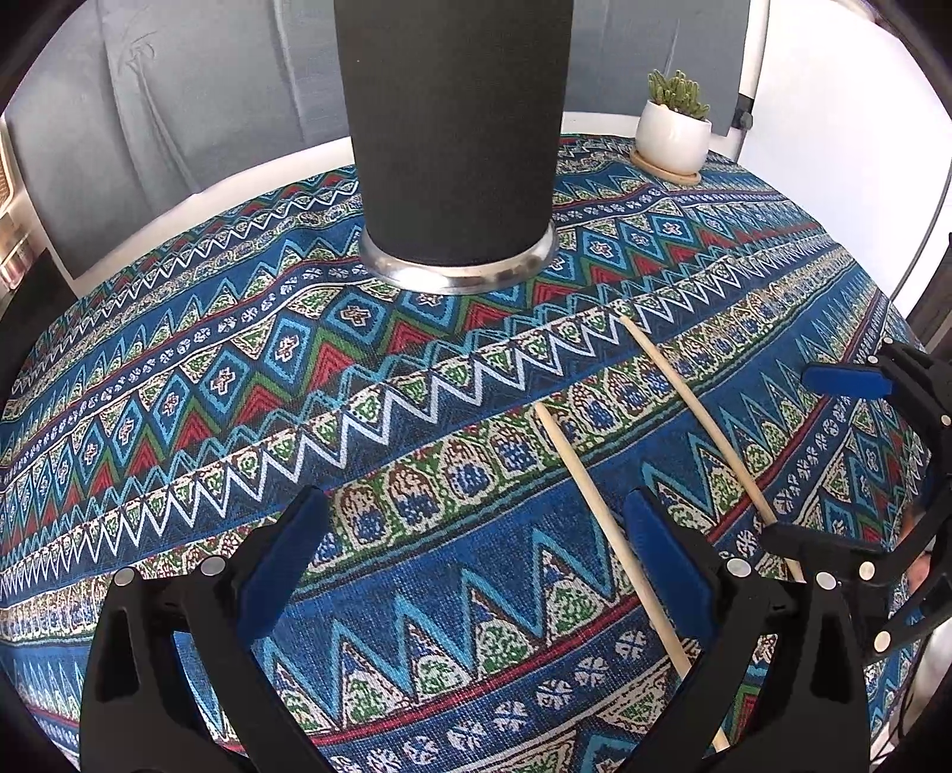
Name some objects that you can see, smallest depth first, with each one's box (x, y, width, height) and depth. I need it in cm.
- thin wooden stick: [620, 315, 184, 267]; 12.0 cm
- potted cactus: [635, 70, 76, 106]; 24.5 cm
- white plant pot: [635, 100, 76, 75]; 25.6 cm

